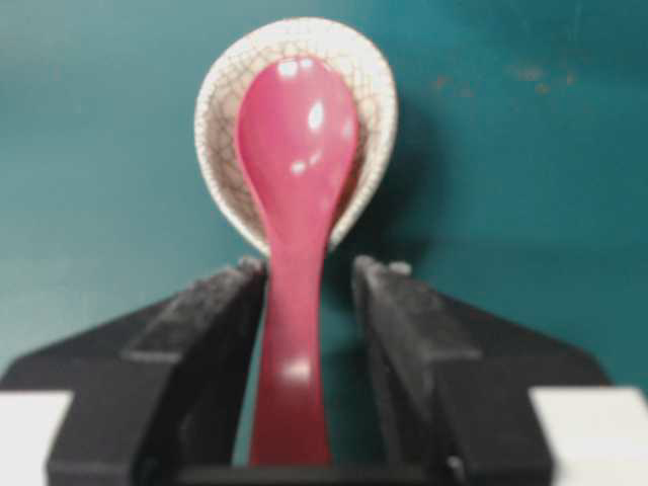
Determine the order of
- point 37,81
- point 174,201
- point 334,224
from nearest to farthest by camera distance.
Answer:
point 334,224
point 174,201
point 37,81

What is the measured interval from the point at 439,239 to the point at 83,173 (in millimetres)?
127

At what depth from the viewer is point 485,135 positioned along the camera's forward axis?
0.726ft

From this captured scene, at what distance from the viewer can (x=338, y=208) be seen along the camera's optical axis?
19.2 centimetres

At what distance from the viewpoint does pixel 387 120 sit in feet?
0.64

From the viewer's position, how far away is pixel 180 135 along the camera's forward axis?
0.778 feet

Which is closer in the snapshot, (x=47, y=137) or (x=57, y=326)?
(x=57, y=326)

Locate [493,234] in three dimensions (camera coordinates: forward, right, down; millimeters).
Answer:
(203, 53, -6)

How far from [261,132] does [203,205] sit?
1.32 inches

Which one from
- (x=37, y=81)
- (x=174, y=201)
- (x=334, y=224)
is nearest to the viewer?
(x=334, y=224)

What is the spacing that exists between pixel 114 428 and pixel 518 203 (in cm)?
16.1

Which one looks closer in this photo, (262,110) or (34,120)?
(262,110)

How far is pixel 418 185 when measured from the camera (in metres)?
0.21

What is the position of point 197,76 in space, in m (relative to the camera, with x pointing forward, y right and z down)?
(0.250, -0.046, -0.067)

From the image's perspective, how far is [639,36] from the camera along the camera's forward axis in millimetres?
234

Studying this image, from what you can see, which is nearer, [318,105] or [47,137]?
[318,105]

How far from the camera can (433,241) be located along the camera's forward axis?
0.669ft

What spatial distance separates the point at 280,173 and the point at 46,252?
85 millimetres

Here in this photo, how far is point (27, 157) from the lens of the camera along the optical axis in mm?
240

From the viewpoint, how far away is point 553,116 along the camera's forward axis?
0.22 m

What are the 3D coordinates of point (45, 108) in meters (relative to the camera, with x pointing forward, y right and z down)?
(0.251, -0.105, -0.055)
